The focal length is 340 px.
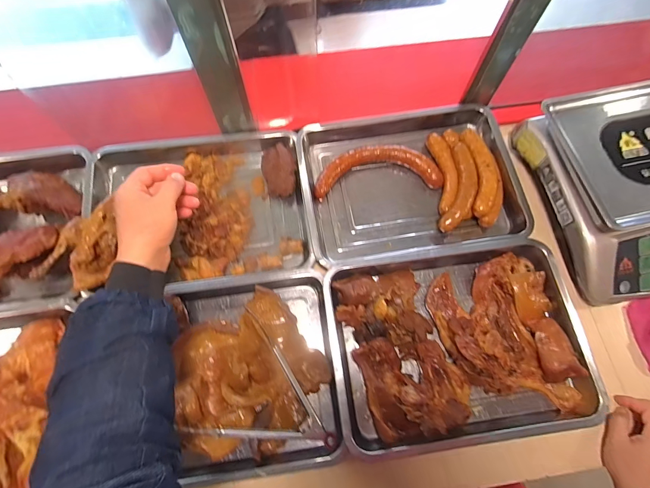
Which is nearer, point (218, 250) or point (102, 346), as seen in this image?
point (102, 346)

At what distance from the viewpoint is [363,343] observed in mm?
514

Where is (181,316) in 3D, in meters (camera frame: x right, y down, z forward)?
(-0.221, 0.112, 0.521)

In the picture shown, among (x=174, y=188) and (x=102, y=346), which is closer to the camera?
(x=102, y=346)

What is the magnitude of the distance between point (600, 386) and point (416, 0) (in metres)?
2.595

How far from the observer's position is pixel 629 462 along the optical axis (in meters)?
0.464

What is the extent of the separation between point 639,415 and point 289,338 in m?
0.525

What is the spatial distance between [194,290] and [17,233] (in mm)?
303

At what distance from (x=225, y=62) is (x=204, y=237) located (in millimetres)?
279

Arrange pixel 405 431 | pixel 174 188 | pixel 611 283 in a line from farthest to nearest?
pixel 611 283
pixel 405 431
pixel 174 188

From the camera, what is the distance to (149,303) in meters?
0.345

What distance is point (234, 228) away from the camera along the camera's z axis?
0.594 m

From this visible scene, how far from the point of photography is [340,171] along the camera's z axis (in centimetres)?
62.7

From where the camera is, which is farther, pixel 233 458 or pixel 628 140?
pixel 628 140

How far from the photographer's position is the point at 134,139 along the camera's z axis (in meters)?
0.675

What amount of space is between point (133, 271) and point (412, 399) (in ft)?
1.292

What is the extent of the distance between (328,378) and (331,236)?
0.779 feet

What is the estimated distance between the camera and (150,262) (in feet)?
1.187

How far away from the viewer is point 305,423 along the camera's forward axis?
489mm

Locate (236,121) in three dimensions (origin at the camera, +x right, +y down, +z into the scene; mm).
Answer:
(-164, -227, 627)

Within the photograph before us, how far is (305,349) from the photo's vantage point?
533mm

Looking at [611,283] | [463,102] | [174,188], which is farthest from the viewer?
[463,102]

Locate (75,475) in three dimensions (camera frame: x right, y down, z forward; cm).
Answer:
(-19.4, 18.0, 26.3)
